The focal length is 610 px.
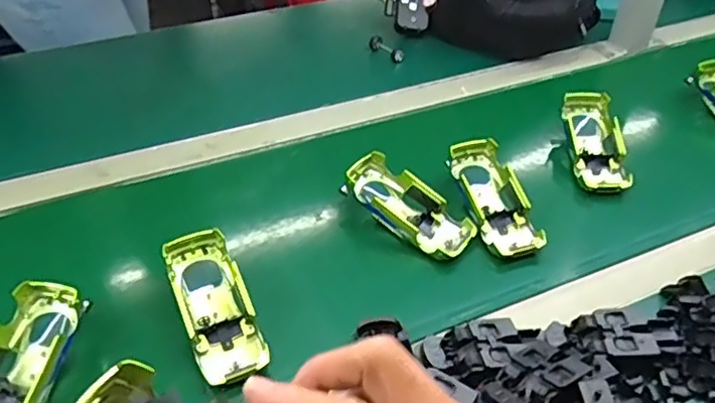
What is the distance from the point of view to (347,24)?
3.173 ft

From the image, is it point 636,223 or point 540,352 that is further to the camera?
point 636,223

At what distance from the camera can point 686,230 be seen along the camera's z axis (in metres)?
0.627

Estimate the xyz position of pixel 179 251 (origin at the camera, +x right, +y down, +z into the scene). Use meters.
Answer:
(-0.152, 0.043, 0.524)

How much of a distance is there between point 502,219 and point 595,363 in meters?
0.184

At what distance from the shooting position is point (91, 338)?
51.8 centimetres

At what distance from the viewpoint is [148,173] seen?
2.195 feet

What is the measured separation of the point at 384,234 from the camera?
601 mm

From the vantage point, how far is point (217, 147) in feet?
2.268

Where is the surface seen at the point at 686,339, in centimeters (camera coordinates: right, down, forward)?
(25.4, 10.6, 47.4)

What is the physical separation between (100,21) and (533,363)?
3.370 feet

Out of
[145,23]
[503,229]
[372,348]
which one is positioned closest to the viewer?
[372,348]

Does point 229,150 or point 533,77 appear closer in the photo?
point 229,150

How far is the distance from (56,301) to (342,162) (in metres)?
0.485

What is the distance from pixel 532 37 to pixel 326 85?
0.988 feet

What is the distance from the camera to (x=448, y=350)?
466 mm

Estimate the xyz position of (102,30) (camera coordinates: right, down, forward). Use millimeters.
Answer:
(-475, -318, 1139)

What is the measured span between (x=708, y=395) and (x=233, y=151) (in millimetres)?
504

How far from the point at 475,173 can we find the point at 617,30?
39.8 cm

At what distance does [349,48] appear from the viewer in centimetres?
91.9

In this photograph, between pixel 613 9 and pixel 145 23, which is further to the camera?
pixel 145 23

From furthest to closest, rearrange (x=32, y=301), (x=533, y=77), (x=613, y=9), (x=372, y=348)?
(x=613, y=9) > (x=533, y=77) > (x=32, y=301) > (x=372, y=348)

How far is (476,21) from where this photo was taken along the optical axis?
2.701 feet
